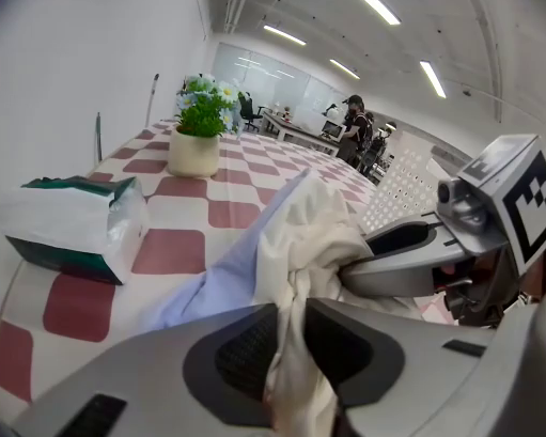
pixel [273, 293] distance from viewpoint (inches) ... 4.2
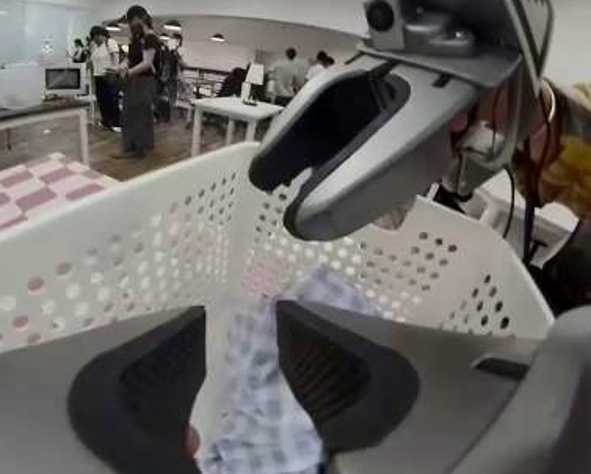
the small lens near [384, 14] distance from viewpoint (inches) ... 3.6
